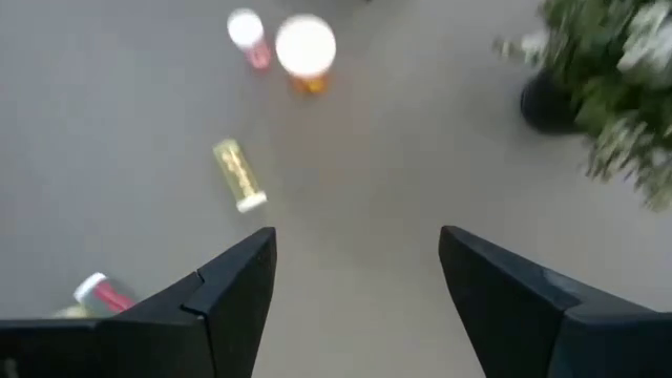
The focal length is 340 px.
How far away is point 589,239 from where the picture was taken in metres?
0.324

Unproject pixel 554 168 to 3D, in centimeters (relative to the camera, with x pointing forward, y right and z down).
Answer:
(32.5, 21.0, -2.0)

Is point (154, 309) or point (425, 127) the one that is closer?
point (154, 309)

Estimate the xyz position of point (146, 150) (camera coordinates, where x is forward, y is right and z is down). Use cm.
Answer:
(31.6, -17.5, -3.6)

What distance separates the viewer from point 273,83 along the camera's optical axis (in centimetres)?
32.0

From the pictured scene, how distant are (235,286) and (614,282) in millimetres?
388

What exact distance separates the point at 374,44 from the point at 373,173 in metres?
0.122

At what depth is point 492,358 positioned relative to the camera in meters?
0.080

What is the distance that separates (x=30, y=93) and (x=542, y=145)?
481 mm

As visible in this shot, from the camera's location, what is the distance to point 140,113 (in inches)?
12.45

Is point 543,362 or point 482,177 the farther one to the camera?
point 482,177

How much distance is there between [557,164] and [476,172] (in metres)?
0.079

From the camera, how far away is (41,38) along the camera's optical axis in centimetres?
31.5

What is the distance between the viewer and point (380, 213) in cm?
32.1

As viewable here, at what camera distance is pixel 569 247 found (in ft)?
1.062

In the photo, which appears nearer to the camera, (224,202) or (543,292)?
(543,292)

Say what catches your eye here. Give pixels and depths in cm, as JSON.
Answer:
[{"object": "orange bottle", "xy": [306, 47], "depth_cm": 25.4}]

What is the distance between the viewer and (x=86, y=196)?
31.4 centimetres
